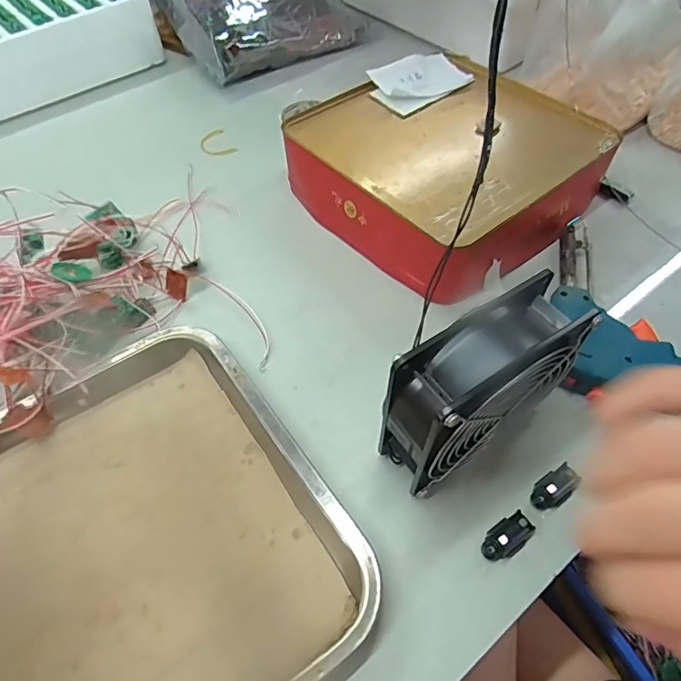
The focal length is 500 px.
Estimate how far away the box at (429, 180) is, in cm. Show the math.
Endpoints: (291, 116), (556, 240)
Physical size: about 28.7 cm
Apparent size = sqrt((556 - 291)^2 + (240 - 116)^2) = 293 px
Distance from the camera = focal length * physical size / apparent size = 500 * 28.7 / 293 = 49.0 cm
